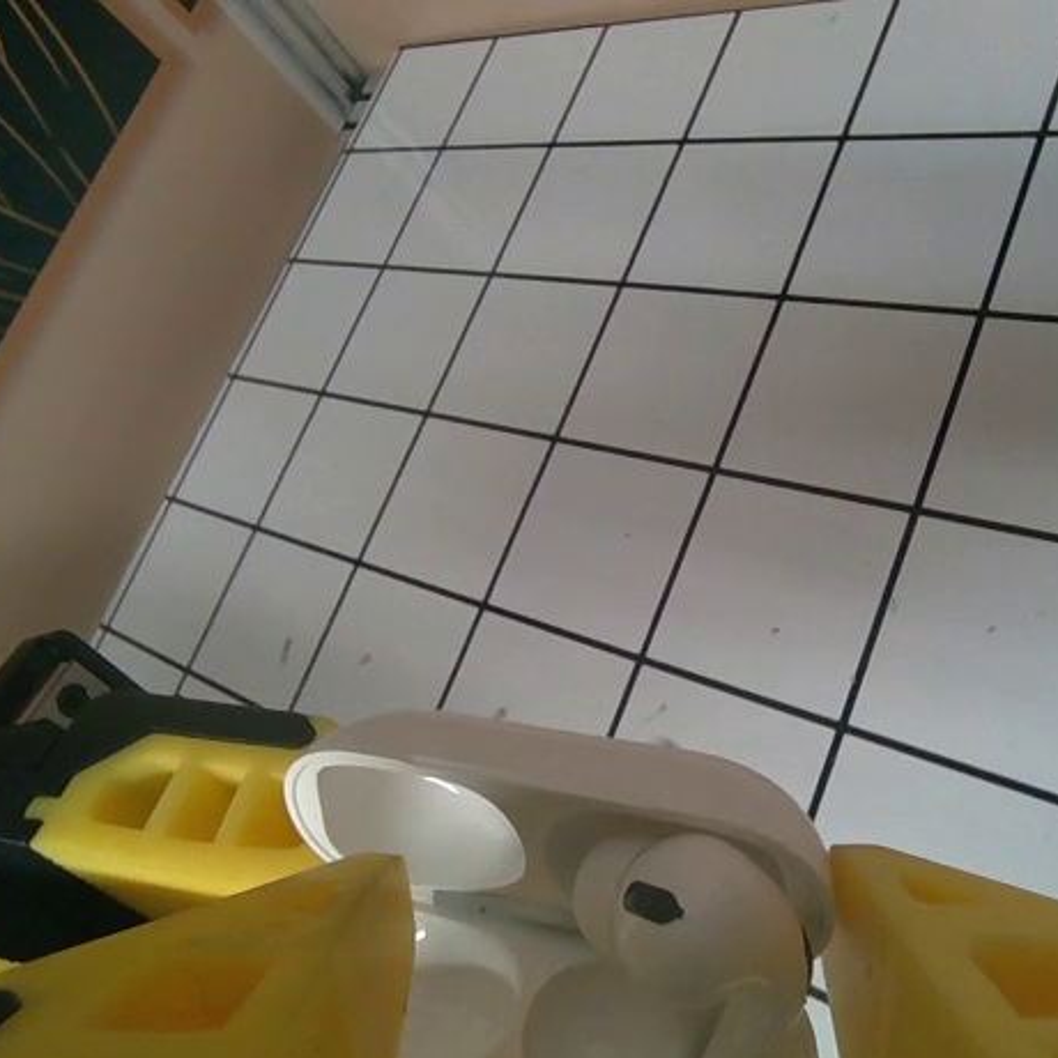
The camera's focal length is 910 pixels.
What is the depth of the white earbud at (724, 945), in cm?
8.0
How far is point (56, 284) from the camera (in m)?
0.633
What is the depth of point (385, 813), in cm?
9.8
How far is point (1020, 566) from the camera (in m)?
0.367
